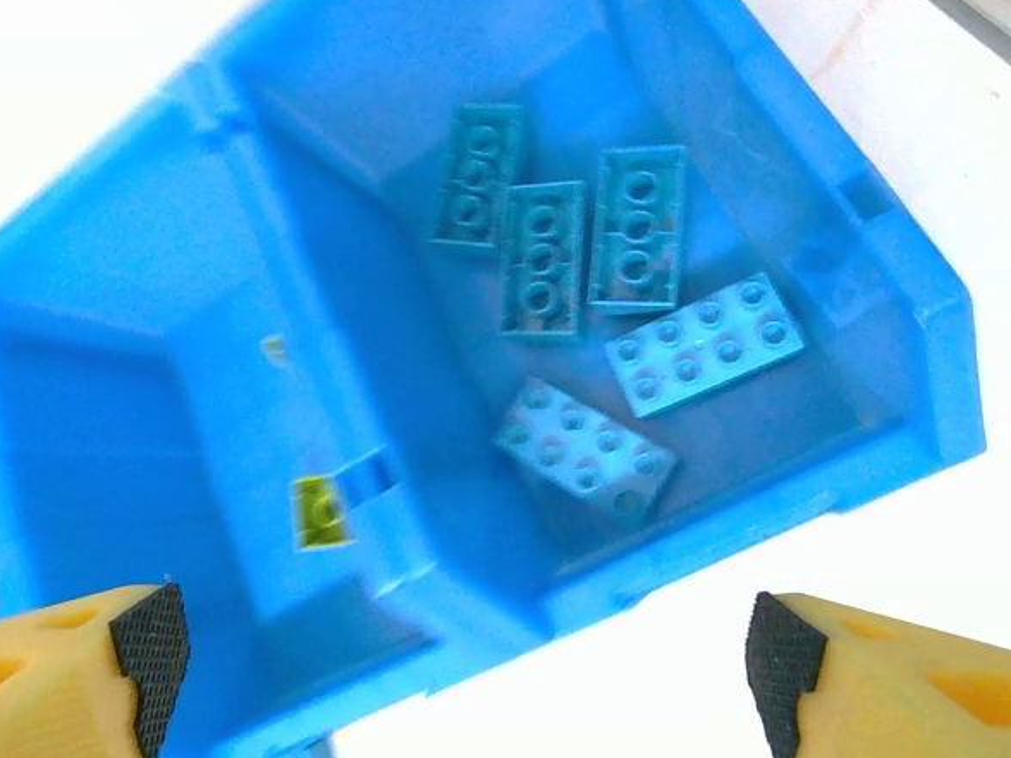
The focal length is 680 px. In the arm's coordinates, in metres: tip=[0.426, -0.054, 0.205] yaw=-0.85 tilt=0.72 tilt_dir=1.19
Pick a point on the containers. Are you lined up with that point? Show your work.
Containers: at (872, 251)
Where the gripper would land if lowered straight down: (623, 544)
Offset right in the image ≈ 0.069 m
Offset up in the image ≈ 0.072 m
Image right, in the arm's axes = (cos(yaw), sin(yaw)) = (cos(-0.85), sin(-0.85)) = (0.660, -0.751)
Image up, in the arm's axes = (-sin(yaw), cos(yaw)) = (0.751, 0.660)
Move = offset right × image right + offset up × image up = 0.069 × (0.660, -0.751) + 0.072 × (0.751, 0.660) = (0.100, -0.004) m
Target = tip + move = (0.426, -0.054) + (0.100, -0.004) = (0.526, -0.058) m
Distance to move = √(0.100² + (-0.004)²) = 0.100 m
Lined up (within 0.02 m)? 0.100 ≥ 0.02, so no
